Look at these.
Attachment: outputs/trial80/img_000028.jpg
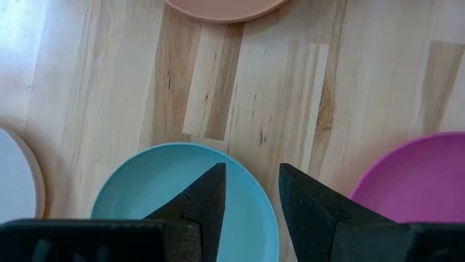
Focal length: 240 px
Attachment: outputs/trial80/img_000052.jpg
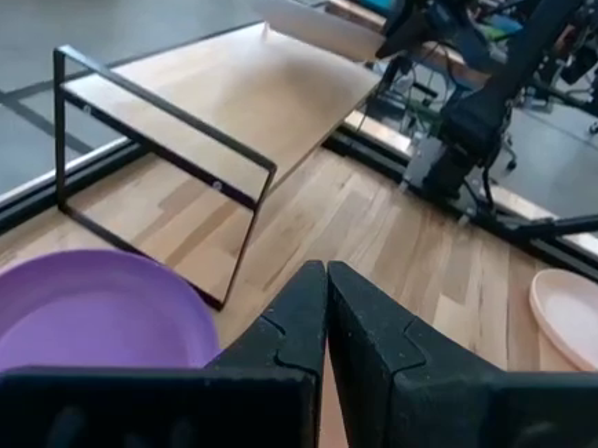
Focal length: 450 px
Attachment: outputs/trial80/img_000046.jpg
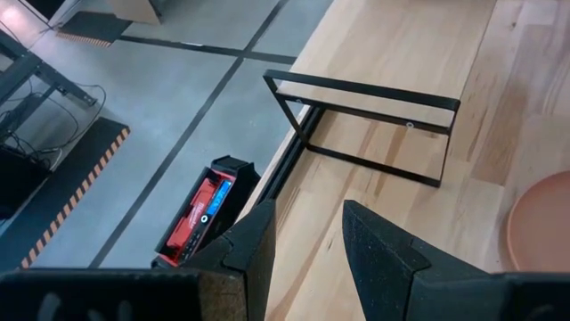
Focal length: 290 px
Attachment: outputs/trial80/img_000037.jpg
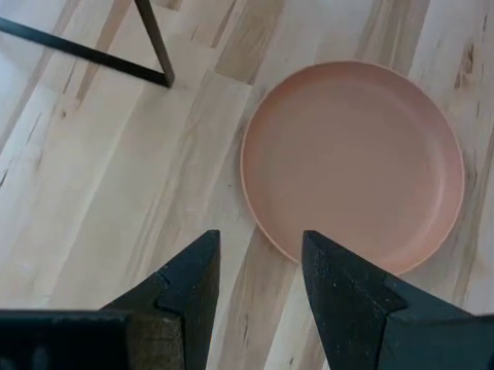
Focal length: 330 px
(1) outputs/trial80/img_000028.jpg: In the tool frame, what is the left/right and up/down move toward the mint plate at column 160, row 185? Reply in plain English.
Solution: Shift 86 mm left and 78 mm down.
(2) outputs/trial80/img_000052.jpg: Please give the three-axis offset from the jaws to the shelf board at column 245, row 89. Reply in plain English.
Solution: It needs 57 mm left, 7 mm up and 388 mm forward.
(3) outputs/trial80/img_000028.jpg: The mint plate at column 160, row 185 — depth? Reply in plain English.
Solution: Its depth is about 242 mm.
